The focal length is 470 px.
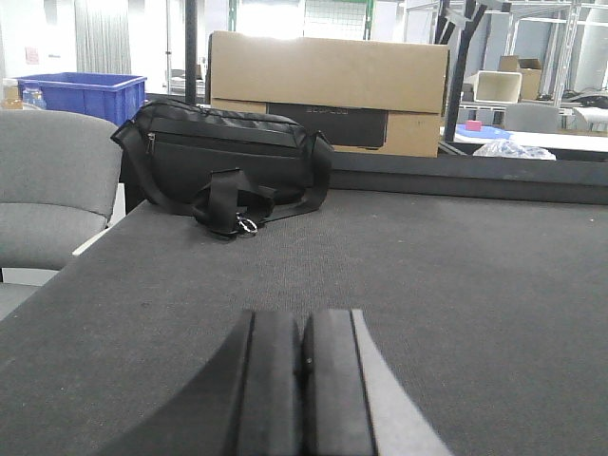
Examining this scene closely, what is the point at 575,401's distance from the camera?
349 mm

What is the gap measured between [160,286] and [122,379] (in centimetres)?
15.1

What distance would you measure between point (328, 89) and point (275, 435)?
0.854 meters

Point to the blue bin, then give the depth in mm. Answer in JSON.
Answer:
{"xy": [81, 95], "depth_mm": 1391}

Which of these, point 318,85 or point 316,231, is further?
point 318,85

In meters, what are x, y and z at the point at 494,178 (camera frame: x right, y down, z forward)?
(0.386, -0.055, 0.898)

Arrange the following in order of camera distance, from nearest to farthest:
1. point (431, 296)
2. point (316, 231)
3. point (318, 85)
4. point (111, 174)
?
1. point (431, 296)
2. point (316, 231)
3. point (318, 85)
4. point (111, 174)

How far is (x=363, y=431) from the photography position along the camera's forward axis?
0.234ft

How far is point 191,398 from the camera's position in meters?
0.078

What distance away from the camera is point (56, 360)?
368 mm

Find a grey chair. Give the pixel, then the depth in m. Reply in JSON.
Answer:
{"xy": [52, 181], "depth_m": 1.147}

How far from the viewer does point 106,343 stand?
0.392m

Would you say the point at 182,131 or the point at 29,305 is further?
the point at 182,131

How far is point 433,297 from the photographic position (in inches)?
19.59

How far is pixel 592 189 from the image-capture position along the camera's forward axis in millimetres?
905

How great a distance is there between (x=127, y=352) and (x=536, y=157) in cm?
147.8

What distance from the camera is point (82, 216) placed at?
1.134m

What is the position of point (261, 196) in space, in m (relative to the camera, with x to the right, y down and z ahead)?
(-0.045, -0.016, 0.689)

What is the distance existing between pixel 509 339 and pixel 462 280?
0.119 metres
